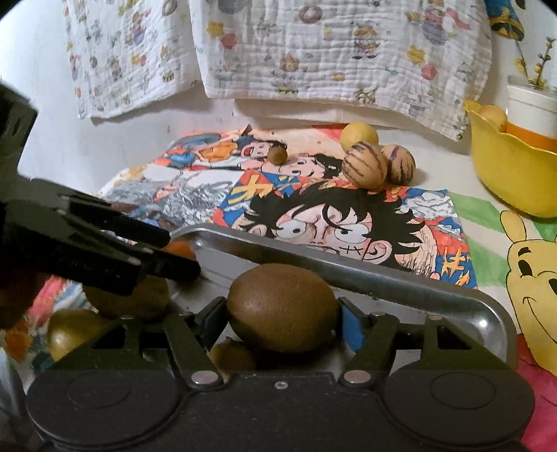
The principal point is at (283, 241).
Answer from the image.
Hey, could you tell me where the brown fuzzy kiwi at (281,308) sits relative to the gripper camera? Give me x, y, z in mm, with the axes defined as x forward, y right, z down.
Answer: (114, 0, 31)
